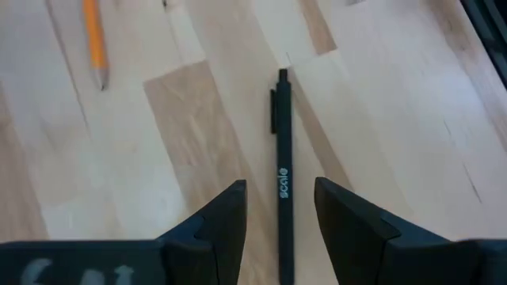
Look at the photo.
- If you traced a finger across the picture starting from its left side, would it hit the orange pencil near (93, 24) after the black pen near (280, 94)?
= no
- Which direction should the orange pencil near (93, 24) be nudged, right or left, to bring it sideways toward the black pen near (280, 94) in the picture?
= right
- Trimming the picture strip by strip from its bottom, does the black pen near (280, 94) survive longer than the orange pencil near (93, 24)?
= no
